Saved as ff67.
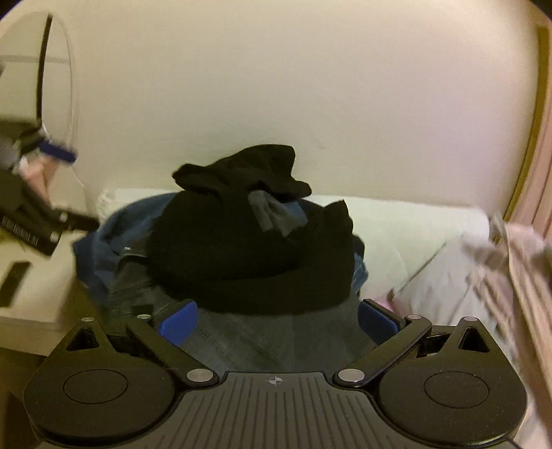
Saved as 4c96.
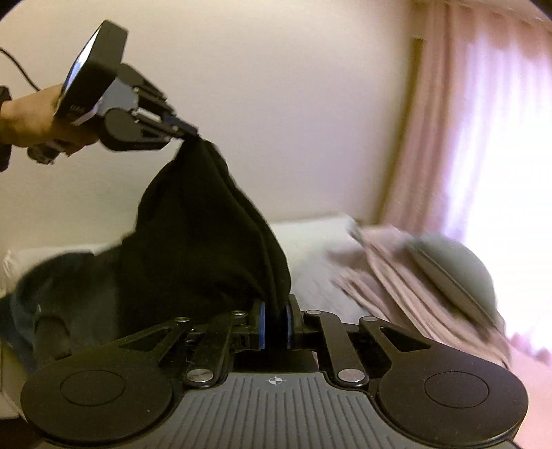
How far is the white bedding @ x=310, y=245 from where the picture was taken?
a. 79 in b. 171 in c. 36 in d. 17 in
c
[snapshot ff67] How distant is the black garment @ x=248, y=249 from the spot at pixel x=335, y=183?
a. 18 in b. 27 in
a
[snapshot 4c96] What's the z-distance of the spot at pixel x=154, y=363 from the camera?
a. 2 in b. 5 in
a
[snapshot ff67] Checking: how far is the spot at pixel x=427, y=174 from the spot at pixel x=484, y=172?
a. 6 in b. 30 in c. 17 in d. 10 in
c
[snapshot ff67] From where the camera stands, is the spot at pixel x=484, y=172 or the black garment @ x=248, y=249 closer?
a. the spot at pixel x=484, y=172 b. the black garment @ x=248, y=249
b
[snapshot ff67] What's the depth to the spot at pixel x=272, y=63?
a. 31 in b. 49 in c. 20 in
c
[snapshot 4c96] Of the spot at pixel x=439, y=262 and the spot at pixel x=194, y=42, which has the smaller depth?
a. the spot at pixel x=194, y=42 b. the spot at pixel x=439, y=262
a
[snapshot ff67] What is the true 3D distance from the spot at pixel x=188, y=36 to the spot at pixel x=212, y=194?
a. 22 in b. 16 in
b
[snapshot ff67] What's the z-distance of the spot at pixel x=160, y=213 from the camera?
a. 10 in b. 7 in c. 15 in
c
